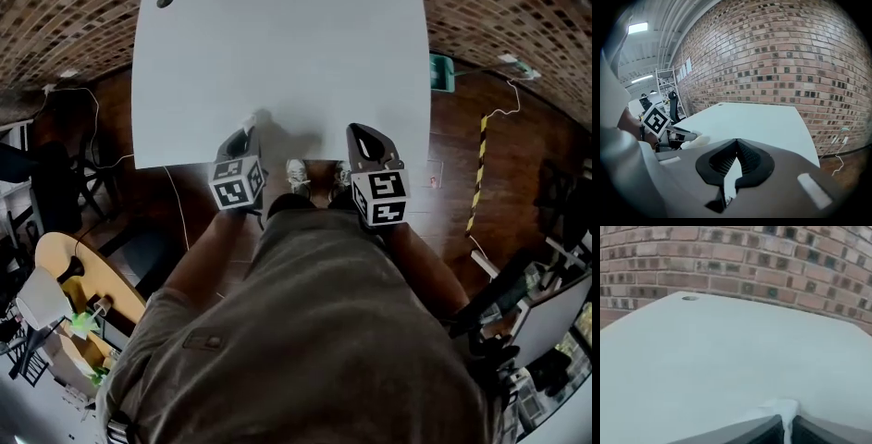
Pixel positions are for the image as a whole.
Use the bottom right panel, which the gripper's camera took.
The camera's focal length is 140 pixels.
**Question:** Along the viewing direction, how far away is the table at <693, 361>? Tell me briefly.
**Answer:** Around 8.4 inches.

**Question:** Checking: how far is the spot at pixel <770, 271> from my camera right now? Tell me briefly.
**Answer:** Looks like 20.4 inches.

**Question:** The spot at pixel <732, 283> is how far from the camera? Tell me briefly.
**Answer:** About 22.3 inches.

**Question:** distance from camera to the spot at pixel <792, 305>? Tell me briefly.
**Answer:** Around 21.9 inches.

**Question:** How far are the spot at pixel <761, 348> and the table at <693, 361> from each other? Tell me briefly.
**Answer:** Around 4.6 inches.

**Question:** distance camera the spot at pixel <735, 254>
Answer in a sentence.
**Answer:** It's roughly 20.4 inches from the lens.

**Question:** What distance separates the spot at pixel <761, 348> from the camera? Tell me briefly.
**Answer:** Roughly 10.2 inches from the viewpoint.

